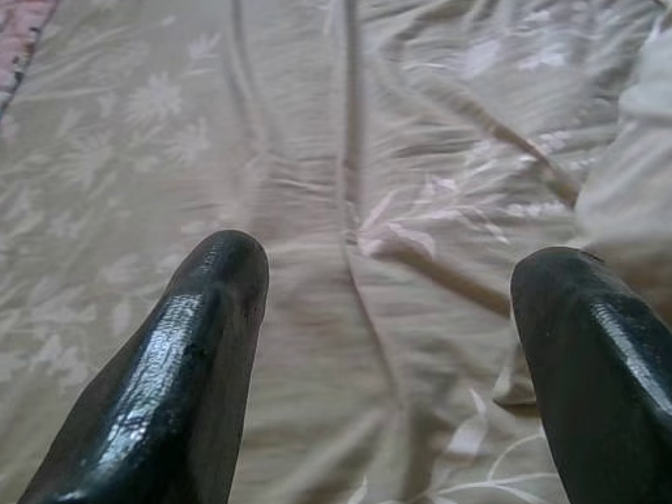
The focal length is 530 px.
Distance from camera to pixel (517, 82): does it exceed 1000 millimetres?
no

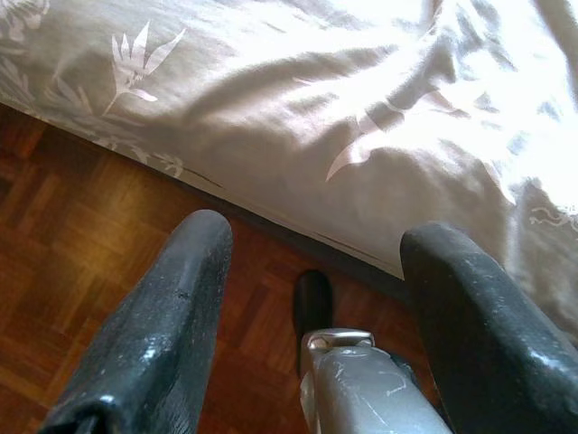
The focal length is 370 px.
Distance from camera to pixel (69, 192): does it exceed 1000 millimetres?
no

